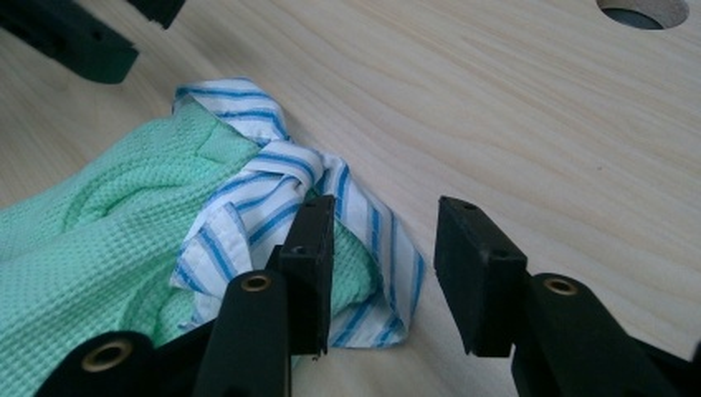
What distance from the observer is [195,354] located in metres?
0.062

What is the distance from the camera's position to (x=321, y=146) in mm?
179

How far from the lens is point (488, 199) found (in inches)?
6.23

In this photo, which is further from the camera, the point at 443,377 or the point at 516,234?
the point at 516,234

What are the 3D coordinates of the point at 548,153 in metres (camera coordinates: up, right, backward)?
(0.021, 0.093, -0.168)

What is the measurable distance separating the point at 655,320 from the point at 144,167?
0.210m

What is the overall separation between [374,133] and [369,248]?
84 mm

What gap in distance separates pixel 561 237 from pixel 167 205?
0.154 metres

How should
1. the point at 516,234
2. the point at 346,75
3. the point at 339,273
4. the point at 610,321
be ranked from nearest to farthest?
the point at 610,321, the point at 339,273, the point at 516,234, the point at 346,75

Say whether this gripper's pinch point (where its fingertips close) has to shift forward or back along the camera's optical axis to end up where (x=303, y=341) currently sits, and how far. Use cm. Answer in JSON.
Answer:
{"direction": "back", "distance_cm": 4.1}

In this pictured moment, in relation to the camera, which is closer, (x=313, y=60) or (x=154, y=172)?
(x=154, y=172)

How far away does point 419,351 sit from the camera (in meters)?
0.130

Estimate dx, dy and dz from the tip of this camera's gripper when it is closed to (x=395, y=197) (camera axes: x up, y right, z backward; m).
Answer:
(0.007, 0.012, -0.049)

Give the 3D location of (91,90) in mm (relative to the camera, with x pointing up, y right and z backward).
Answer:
(64, -153, -211)

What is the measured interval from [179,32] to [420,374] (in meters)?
0.242

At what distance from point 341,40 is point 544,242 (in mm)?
158

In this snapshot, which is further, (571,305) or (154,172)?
(154,172)

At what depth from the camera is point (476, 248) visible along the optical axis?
0.075 metres

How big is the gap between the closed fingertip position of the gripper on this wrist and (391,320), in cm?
4.3

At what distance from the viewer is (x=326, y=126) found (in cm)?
18.4

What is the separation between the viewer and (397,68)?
20.2 cm

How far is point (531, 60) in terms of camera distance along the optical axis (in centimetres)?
19.8

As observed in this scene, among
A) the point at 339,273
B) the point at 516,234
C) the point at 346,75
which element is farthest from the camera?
the point at 346,75

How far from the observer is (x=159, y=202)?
129 mm

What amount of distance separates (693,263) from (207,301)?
0.176 metres

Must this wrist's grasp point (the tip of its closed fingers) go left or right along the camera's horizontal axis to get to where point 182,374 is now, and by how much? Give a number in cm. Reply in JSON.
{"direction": "left", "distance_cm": 3.7}

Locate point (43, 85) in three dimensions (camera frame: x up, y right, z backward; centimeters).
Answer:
(6.9, -18.6, -21.7)
